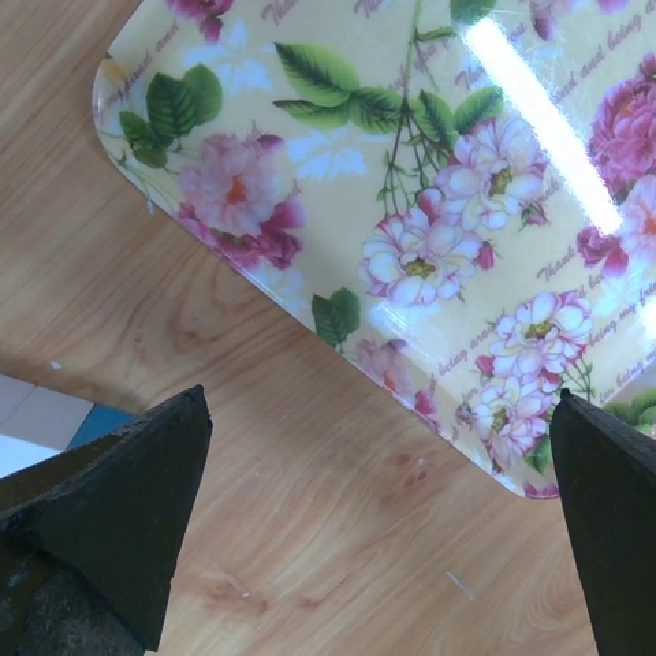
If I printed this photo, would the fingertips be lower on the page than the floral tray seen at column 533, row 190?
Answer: yes
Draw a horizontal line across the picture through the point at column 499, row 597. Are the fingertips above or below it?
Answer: above
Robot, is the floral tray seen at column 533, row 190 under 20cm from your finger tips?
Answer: yes
